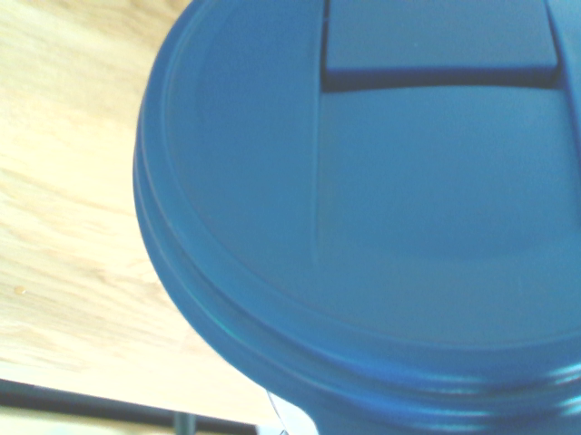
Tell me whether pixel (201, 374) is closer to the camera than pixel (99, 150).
no

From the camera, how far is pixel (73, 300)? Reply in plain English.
I'd estimate 39.2cm.

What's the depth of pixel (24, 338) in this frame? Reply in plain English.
About 39.2cm.

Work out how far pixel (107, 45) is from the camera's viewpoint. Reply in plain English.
35.6cm, roughly.

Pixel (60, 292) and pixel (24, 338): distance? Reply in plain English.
approx 4.3cm

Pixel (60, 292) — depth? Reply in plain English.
Approximately 38.8cm.

